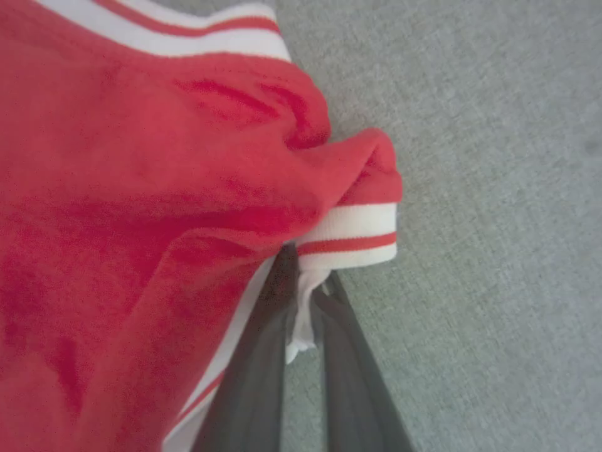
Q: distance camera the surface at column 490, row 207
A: approximately 10.3 centimeters
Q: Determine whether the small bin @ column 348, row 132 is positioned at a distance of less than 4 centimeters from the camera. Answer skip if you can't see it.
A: skip
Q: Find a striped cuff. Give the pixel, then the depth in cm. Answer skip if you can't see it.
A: column 350, row 241, 8.8 centimeters
